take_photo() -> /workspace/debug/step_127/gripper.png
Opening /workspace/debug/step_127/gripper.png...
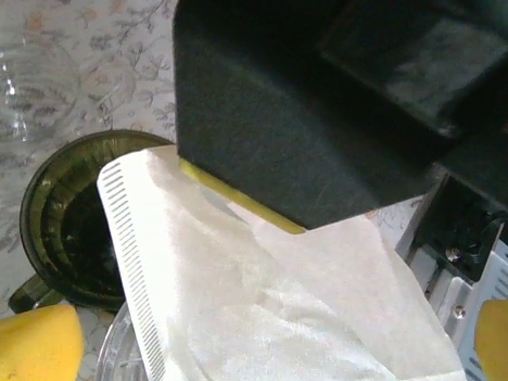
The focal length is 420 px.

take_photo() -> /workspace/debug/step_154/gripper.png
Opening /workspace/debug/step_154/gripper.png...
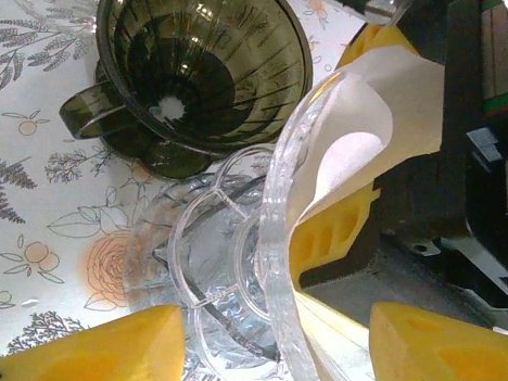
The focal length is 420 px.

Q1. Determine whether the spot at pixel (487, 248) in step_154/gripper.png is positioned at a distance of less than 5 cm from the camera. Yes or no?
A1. No

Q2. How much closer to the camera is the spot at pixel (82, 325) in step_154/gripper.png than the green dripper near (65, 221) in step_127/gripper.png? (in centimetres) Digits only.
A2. 3.4

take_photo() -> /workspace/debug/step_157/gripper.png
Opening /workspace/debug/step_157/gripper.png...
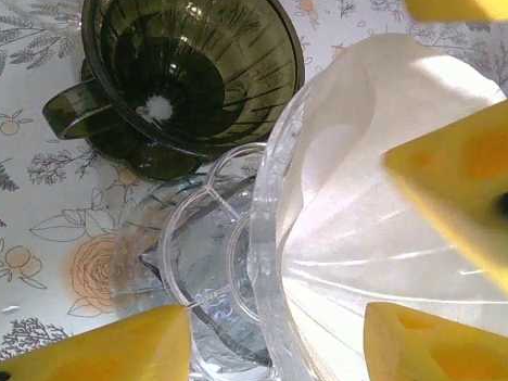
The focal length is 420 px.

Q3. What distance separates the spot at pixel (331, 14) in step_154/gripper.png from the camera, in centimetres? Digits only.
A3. 34.5

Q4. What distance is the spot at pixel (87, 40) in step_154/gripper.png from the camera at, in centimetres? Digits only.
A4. 25.3

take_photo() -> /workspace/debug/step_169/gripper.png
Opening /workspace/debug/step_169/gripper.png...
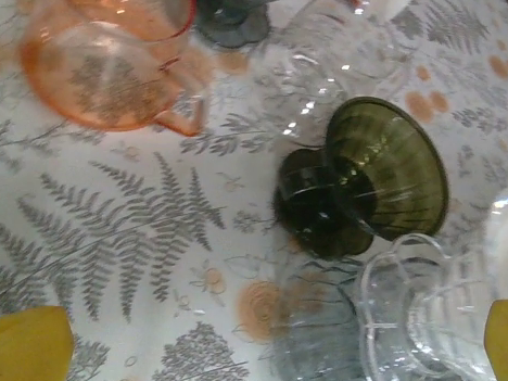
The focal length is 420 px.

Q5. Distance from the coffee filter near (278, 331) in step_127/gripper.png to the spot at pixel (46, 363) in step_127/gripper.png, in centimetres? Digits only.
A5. 6.5

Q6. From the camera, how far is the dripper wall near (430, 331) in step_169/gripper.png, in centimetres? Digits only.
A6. 19.4

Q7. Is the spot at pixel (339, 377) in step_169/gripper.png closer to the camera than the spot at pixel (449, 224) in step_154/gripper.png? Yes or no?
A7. No

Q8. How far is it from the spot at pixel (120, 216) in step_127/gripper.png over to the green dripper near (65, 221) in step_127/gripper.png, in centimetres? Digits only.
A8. 16.0

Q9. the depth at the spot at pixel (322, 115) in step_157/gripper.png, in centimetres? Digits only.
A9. 10.3

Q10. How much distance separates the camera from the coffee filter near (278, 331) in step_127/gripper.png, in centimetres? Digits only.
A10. 12.8

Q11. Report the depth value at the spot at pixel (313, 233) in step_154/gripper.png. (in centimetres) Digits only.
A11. 12.9

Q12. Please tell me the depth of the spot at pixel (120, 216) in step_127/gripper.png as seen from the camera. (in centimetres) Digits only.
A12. 11.8

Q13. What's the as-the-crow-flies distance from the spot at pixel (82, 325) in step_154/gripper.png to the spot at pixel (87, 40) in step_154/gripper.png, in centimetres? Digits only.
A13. 16.3

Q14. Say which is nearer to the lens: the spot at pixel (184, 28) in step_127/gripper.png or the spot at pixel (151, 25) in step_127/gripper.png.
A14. spot at pixel (184, 28) in step_127/gripper.png

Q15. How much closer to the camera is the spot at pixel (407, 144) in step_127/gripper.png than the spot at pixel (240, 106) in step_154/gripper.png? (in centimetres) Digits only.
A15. 16.8

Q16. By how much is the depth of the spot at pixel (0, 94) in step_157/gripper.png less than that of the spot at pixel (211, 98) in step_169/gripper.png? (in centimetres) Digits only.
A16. 11.1

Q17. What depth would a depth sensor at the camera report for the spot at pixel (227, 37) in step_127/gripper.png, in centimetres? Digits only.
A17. 6.9

